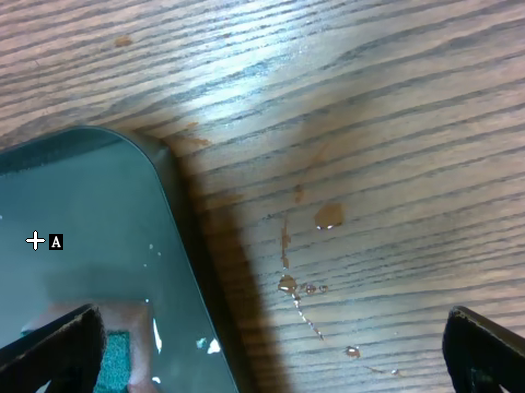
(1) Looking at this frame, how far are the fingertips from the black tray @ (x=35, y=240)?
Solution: It measures 0.148 meters.
